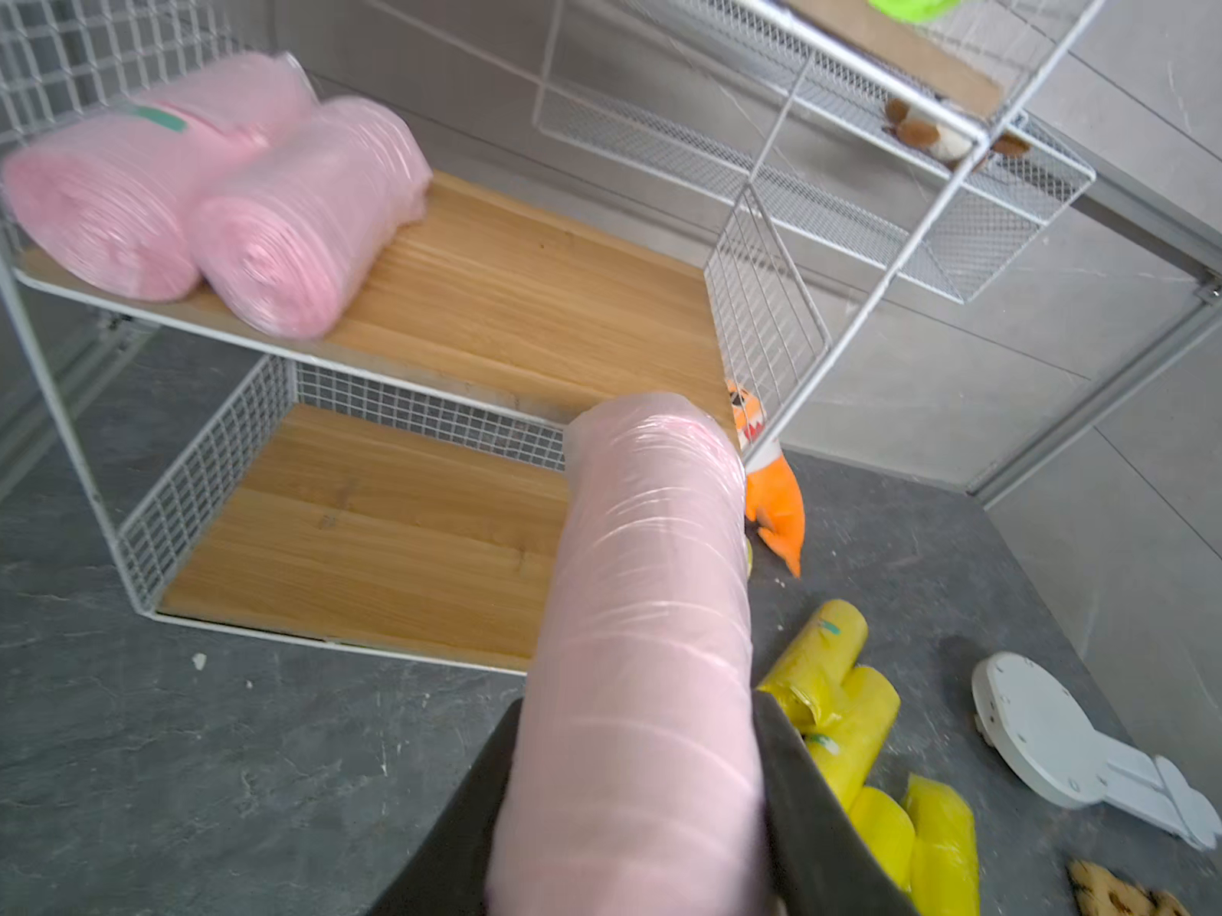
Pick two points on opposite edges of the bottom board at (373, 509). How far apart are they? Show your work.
True size ≈ 18.6 cm
Edge pixels: (343, 642), (392, 429)
Size in the image = √((392 − 343)² + (642 − 429)²) = 219 px
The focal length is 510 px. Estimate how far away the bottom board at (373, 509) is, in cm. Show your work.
Depth = focal length × true size ÷ size in the image = 510 × 18.6 ÷ 219 = 43.3 cm
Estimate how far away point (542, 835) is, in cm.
6.2
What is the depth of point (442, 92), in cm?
44.6
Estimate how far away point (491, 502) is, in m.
0.47
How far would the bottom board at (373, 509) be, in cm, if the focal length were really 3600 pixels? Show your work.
Depth = focal length × true size ÷ size in the image = 3600 × 18.6 ÷ 219 = 305.8 cm
